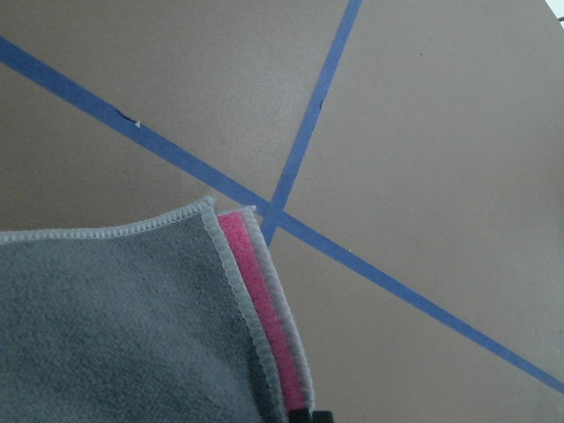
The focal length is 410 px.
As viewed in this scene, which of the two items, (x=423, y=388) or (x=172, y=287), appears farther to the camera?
(x=423, y=388)

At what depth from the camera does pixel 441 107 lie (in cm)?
34.8

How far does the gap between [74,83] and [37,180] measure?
0.166 ft

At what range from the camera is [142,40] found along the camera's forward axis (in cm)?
21.7

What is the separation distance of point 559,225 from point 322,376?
1.143 ft

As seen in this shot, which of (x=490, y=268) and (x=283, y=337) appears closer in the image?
(x=283, y=337)

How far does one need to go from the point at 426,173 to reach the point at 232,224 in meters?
0.19

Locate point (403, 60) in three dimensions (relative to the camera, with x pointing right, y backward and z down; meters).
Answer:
(0.097, -0.328, -0.123)

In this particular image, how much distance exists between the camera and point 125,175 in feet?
0.67

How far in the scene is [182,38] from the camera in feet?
0.75

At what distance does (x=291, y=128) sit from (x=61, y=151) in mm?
133

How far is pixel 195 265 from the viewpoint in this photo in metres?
0.20

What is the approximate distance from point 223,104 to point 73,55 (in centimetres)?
7.9

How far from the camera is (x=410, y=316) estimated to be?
0.30 meters

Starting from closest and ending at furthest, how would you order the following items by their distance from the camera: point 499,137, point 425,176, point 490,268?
point 425,176 → point 490,268 → point 499,137

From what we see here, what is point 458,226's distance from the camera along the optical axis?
34.5cm

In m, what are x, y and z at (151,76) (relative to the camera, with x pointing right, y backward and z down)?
(-0.069, -0.217, -0.073)

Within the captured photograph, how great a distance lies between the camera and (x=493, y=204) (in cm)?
37.5

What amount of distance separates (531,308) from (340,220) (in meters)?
0.25

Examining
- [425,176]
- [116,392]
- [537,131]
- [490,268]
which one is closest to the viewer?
[116,392]

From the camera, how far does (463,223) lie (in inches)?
13.74

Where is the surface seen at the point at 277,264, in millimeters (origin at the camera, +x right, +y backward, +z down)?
(-3, -242, 31)

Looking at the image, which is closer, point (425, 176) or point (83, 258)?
point (83, 258)
